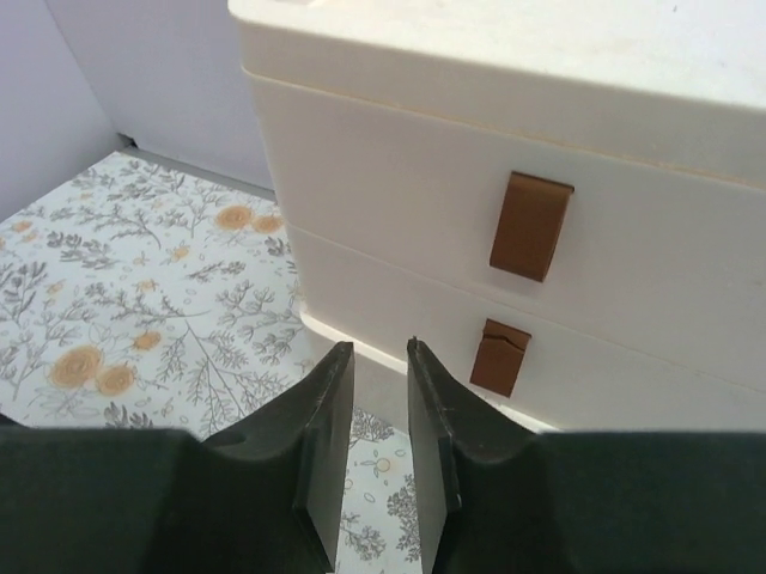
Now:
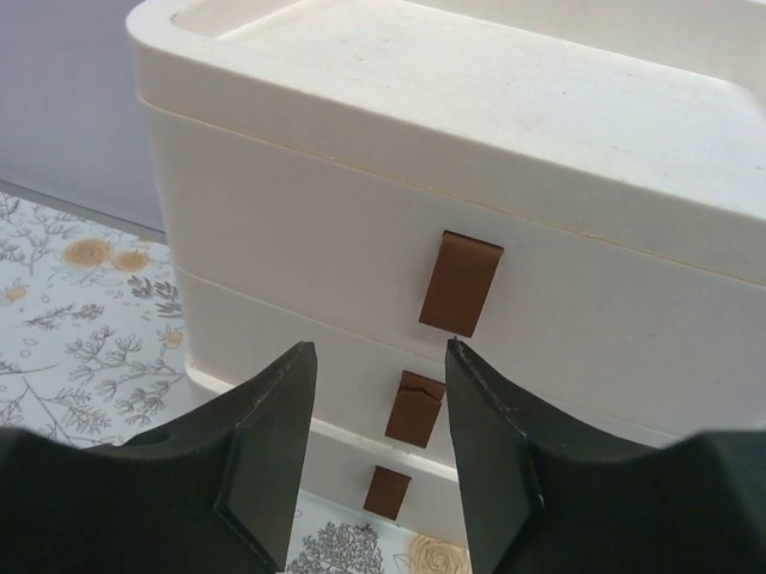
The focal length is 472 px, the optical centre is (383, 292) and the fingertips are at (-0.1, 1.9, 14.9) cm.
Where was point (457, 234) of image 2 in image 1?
[524, 175]
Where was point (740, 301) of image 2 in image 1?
out of view
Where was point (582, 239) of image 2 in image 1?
[660, 171]
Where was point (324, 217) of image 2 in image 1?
[400, 166]
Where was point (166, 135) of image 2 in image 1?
[265, 102]
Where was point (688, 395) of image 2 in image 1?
out of view
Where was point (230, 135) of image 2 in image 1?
[315, 94]
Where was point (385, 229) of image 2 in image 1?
[455, 174]
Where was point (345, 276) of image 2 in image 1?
[423, 225]
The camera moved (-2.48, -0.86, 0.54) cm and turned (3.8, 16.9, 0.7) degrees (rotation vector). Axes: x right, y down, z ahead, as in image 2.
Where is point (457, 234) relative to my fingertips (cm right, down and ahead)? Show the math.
Match in image 1: (524, 175)
Lens distortion: small
With the camera's turn undone = (524, 175) rotated by (-3.8, -16.9, -0.7) degrees = (379, 211)
Parallax in x = 379 - 457 = -78 px
Pixels from centre = 379 - 383 = -4 px
Depth = (focal length × move right - pixels from centre × move ahead) / parallax = (472 × (-2.48) - (-4) × 0.54) / (-78) = (-1170.56 - (-2.16)) / (-78) = -1168.4 / (-78) = 15.0 cm
Right of the camera = (x - centre x) × depth / focal length = (457 - 383) × 15.0 / 472 = 2.4 cm
Down from the camera = (y - centre y) × depth / focal length = (234 - 292) × 15.0 / 472 = -1.8 cm
Offset = (right, down, depth) - fingertips = (2.4, -1.8, 15.0) - (-0.1, 1.9, 14.9) = (2.5, -3.7, 0.1) cm
Would closing now pinch that exact spot? no
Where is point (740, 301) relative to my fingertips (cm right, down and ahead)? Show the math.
Match in image 1: out of view, so can't triangulate
Estimated depth ≈ 13.5 cm
Right of the camera ≈ 10.4 cm
Down from the camera ≈ 0.3 cm
Offset = (right, down, depth) - fingertips = (10.4, 0.3, 13.5) - (-0.1, 1.9, 14.9) = (10.5, -1.6, -1.4) cm
Would closing now pinch that exact spot? no
